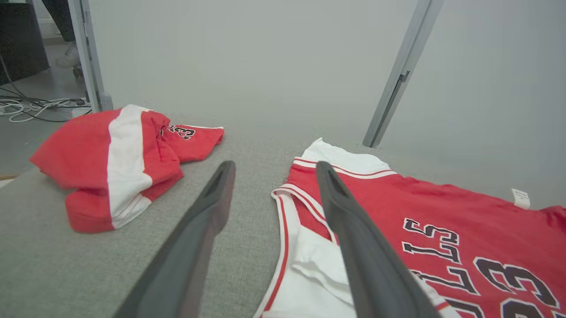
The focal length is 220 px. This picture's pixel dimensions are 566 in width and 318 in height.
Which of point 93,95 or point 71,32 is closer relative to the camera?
point 93,95

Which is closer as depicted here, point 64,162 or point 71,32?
point 64,162

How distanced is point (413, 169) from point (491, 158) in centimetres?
60.7

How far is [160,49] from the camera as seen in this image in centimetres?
68.2

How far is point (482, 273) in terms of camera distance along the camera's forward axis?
21.3cm

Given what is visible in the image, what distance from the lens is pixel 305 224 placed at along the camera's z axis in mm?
234

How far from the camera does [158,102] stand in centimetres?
77.9

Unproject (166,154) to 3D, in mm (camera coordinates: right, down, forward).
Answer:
(-143, 0, 266)

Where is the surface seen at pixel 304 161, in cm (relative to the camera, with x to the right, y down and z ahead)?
(3.4, 1.0, 32.5)

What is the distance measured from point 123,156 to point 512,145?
1064mm

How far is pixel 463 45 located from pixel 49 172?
899 mm

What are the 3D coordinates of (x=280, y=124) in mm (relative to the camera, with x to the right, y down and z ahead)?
(-5, -106, 760)

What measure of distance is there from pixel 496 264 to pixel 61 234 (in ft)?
1.457

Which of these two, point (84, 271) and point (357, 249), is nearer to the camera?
point (357, 249)

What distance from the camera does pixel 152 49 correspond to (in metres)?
0.684

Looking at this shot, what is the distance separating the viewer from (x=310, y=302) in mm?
163

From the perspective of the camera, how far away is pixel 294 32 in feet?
2.015

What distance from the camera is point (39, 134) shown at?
92.4 cm

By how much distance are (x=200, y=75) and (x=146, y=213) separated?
0.600 m

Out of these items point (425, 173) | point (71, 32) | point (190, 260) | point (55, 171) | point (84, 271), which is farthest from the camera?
point (71, 32)

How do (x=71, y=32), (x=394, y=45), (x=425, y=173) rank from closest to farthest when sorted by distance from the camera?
(x=425, y=173) → (x=394, y=45) → (x=71, y=32)

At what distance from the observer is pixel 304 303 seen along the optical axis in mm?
162

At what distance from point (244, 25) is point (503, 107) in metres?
0.835
